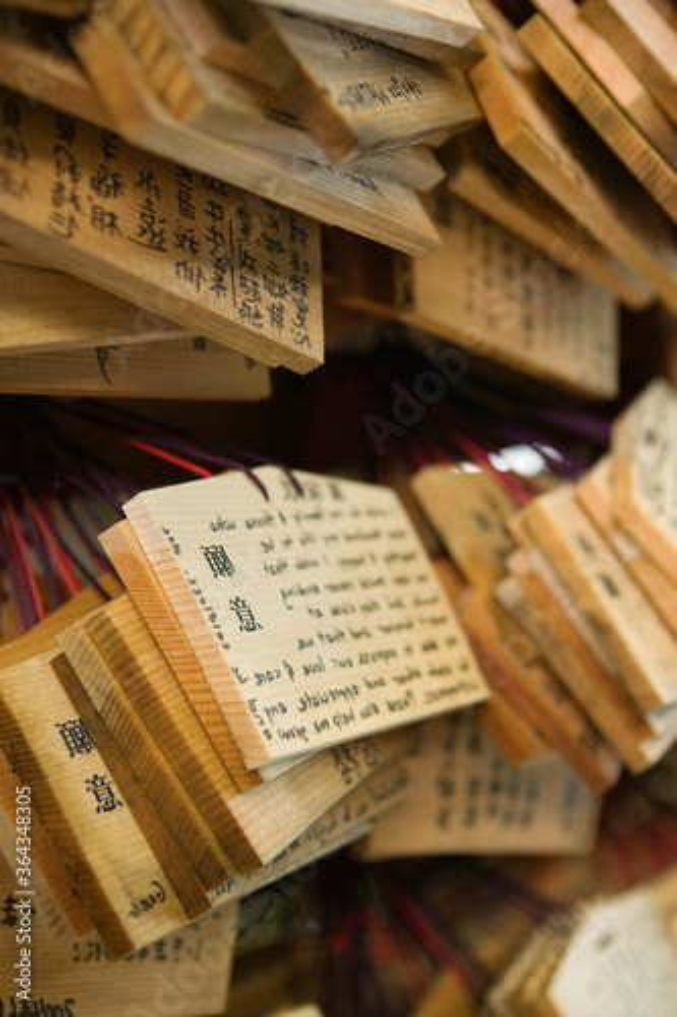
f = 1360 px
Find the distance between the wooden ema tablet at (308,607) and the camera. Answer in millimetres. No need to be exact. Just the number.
534
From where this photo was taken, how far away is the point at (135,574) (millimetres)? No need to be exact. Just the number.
499
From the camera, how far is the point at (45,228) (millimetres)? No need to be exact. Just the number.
465
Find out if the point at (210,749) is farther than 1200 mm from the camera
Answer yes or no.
No.
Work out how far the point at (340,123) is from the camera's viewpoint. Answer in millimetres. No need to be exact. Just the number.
466
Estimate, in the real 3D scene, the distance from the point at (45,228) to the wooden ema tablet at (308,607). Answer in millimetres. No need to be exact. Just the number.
175
